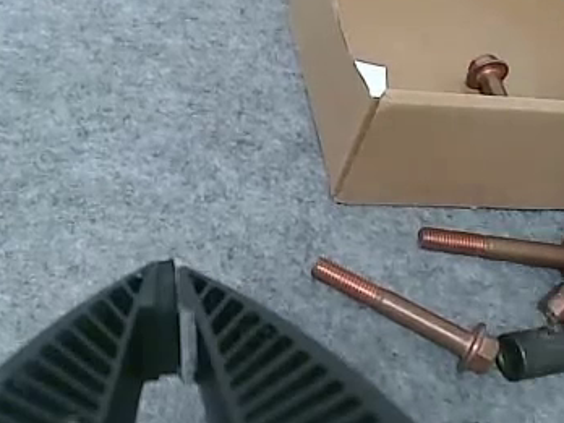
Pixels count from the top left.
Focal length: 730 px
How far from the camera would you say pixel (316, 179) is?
About 33 cm.

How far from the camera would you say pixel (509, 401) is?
About 29 cm.

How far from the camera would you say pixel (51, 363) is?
About 10 cm.

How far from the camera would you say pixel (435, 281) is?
About 32 cm.

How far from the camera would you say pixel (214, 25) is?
About 38 cm.

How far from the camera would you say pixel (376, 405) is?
About 10 cm.

